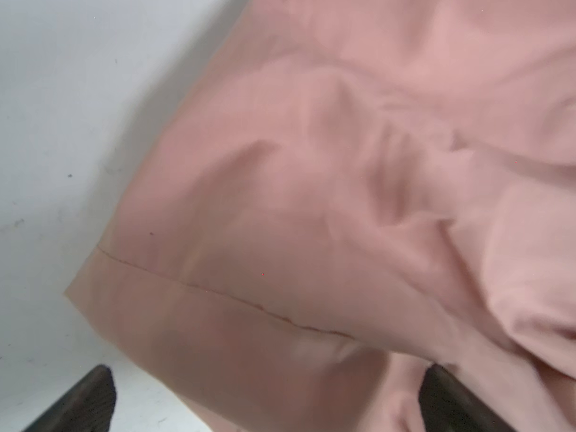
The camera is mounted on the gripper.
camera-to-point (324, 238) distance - 0.139 meters.
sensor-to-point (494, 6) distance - 0.158 meters.
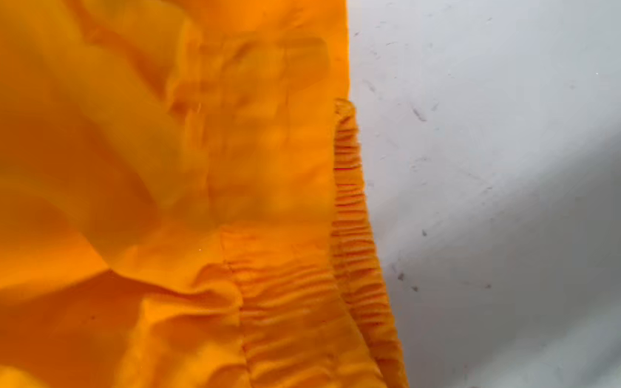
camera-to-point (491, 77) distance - 0.302 meters.
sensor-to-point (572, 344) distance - 0.326 meters.
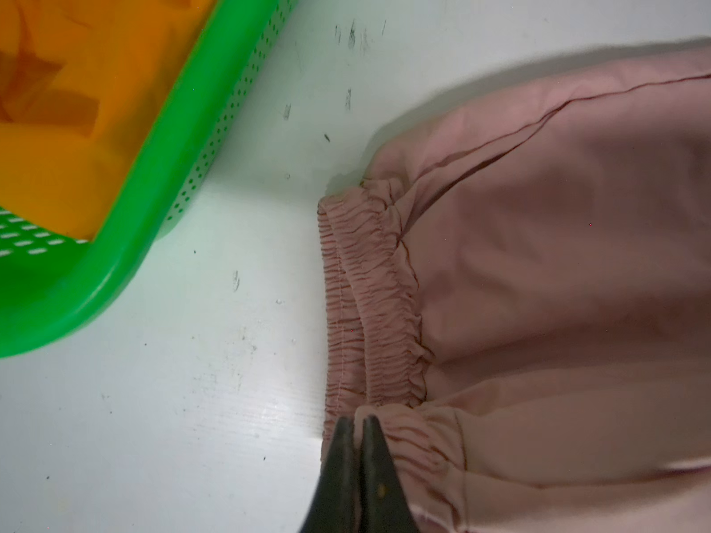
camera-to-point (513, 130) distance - 0.196 meters.
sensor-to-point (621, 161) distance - 0.200 meters.
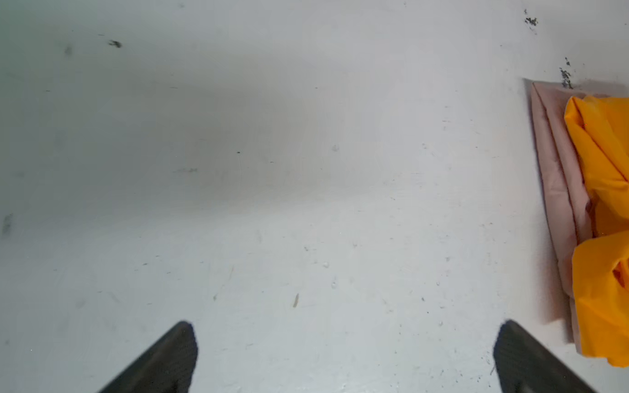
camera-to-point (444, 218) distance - 0.271 meters.
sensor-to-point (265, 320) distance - 0.211 meters.
